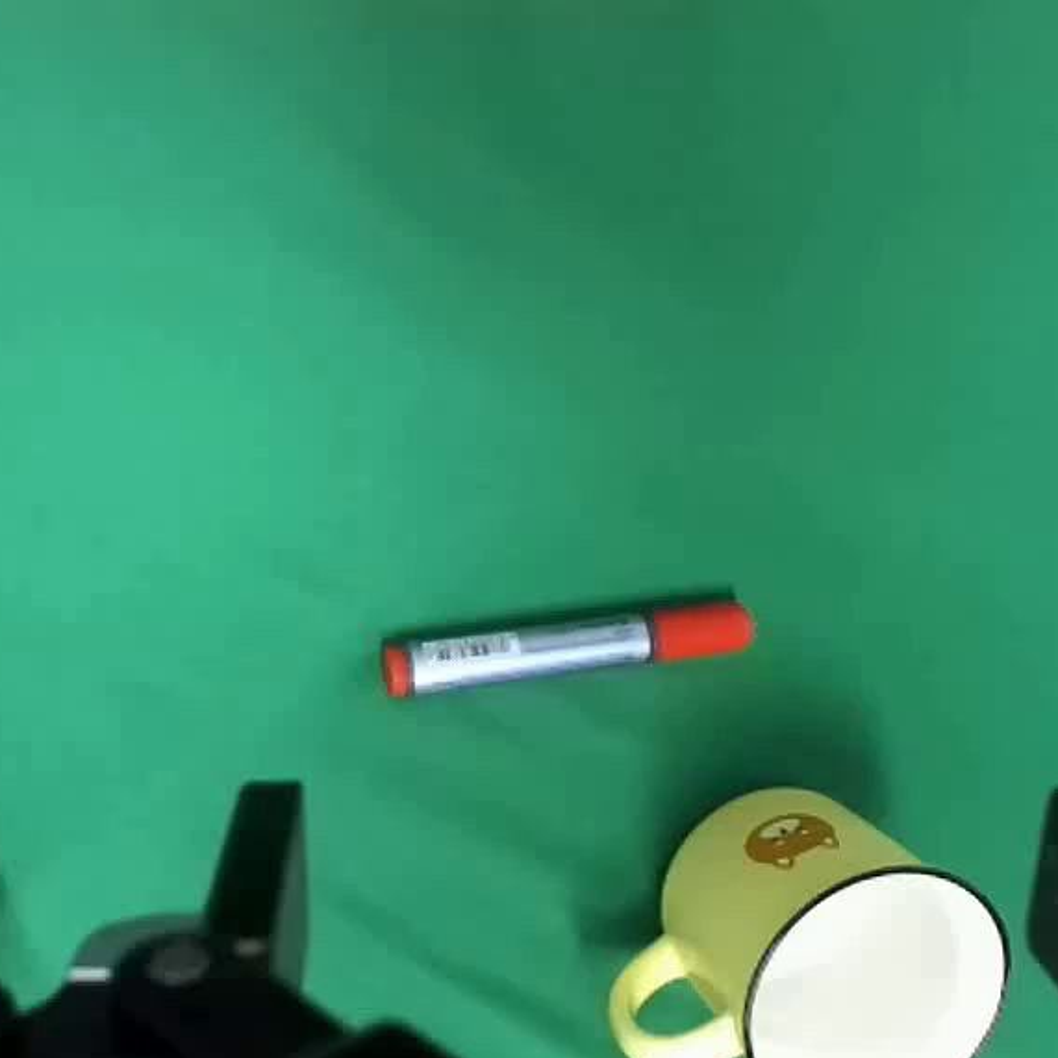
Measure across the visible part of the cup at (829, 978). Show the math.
True size ≈ 11.5 cm
Endpoints: (661, 899), (978, 1048)
Apparent size = √((978 − 661)² + (1048 − 899)²) = 350 px
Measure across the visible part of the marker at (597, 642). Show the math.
True size ≈ 12.9 cm
Endpoints: (384, 671), (752, 622)
Apparent size = √((752 − 384)² + (671 − 622)²) = 371 px
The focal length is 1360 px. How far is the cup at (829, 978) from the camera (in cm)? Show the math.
Depth = focal length × true size ÷ apparent size = 1360 × 11.5 ÷ 350 = 44.7 cm
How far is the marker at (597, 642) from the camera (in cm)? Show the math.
Depth = focal length × true size ÷ apparent size = 1360 × 12.9 ÷ 371 = 47.3 cm
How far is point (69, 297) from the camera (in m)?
0.396
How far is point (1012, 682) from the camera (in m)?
0.519
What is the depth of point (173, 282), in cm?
40.2
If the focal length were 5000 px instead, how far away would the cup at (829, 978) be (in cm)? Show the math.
Depth = focal length × true size ÷ apparent size = 5000 × 11.5 ÷ 350 = 164.3 cm
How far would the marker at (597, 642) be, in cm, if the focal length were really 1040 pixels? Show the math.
Depth = focal length × true size ÷ apparent size = 1040 × 12.9 ÷ 371 = 36.2 cm
